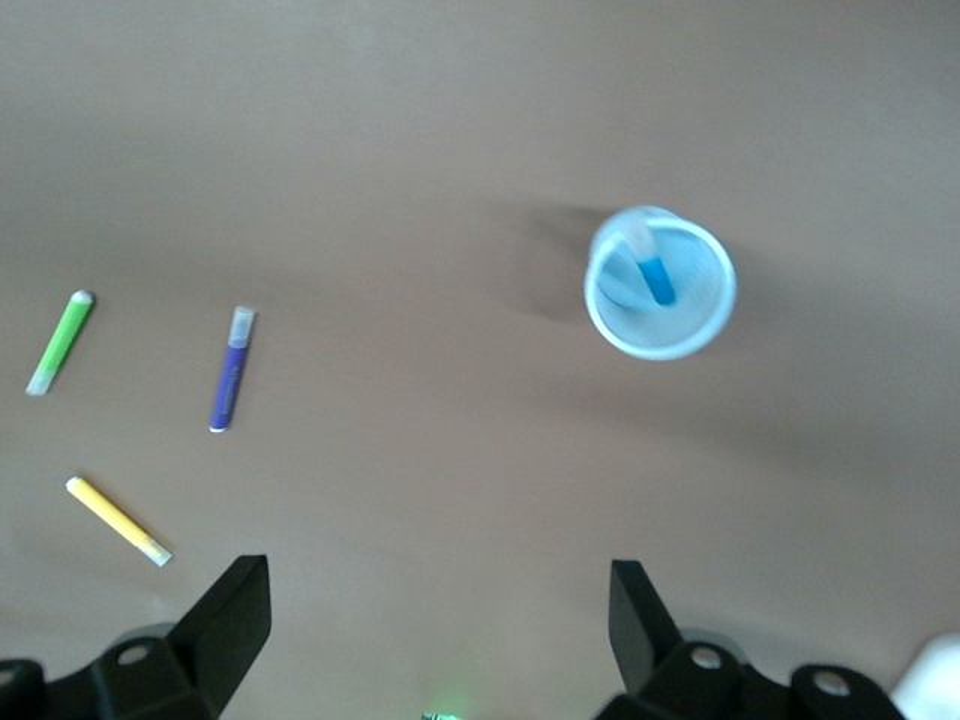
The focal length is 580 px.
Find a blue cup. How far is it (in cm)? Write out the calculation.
Pixel: (662, 278)
Opposite edges: (590, 254), (726, 321)
Size in pixels = sqrt((726 - 590)**2 + (321 - 254)**2) = 152 px
Real size ~ 9.6 cm
Depth = focal length * real size / size in pixels = 580 * 9.6 / 152 = 36.6 cm
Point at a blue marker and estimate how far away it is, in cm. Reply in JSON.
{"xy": [234, 356], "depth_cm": 52.4}
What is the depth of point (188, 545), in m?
0.627
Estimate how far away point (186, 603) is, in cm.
66.0
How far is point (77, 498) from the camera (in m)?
0.627
